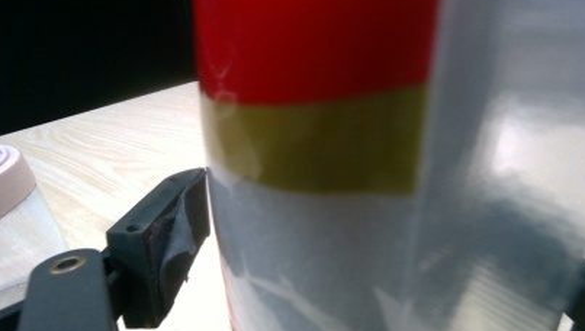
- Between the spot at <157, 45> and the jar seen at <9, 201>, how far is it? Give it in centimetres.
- 103.4 centimetres
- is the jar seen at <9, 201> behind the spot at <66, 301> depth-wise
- yes
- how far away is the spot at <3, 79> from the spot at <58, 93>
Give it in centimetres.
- 10.9 centimetres
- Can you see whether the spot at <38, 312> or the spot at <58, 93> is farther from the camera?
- the spot at <58, 93>
